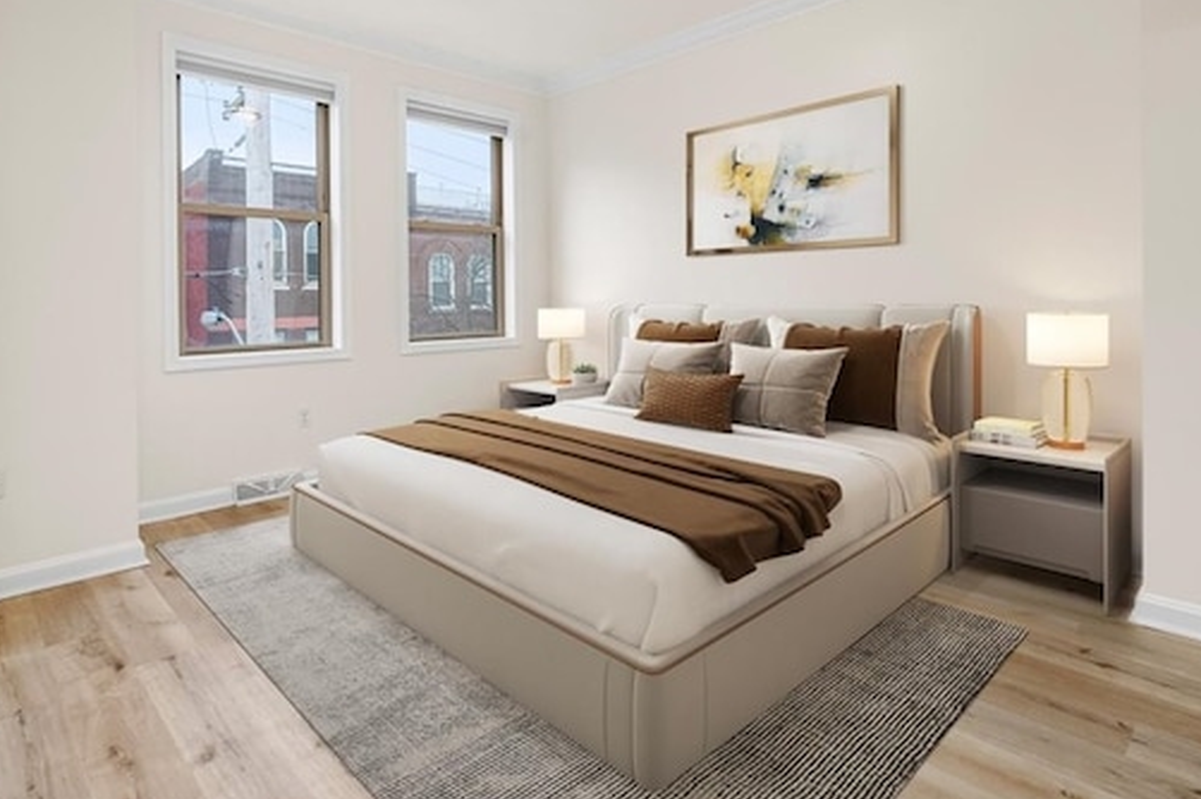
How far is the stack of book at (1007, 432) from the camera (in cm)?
287.1
